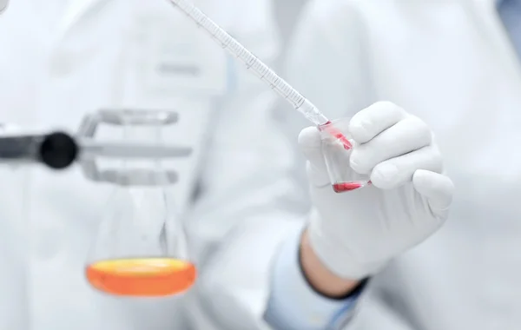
Grasp planning: width of the metal clamp located at <130, 173>? 0.054 metres
Looking at this photo, what's the depth of the conical flask located at <141, 228>? 0.765 metres
Longest visible extent of the conical flask located at <141, 228>? 0.134 metres
Tell me the distance from the viewpoint to the white latex glove located at <380, 202>. 0.788 metres
